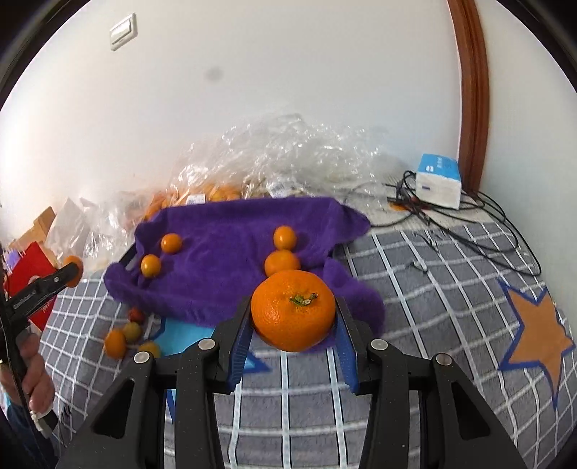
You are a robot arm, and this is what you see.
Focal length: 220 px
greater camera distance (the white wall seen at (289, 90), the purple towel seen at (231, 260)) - The white wall.
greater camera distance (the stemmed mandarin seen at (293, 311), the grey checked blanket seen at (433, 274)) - The grey checked blanket.
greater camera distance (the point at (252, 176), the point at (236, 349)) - The point at (252, 176).
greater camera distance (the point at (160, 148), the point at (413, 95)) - The point at (160, 148).
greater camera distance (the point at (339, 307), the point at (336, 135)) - The point at (336, 135).
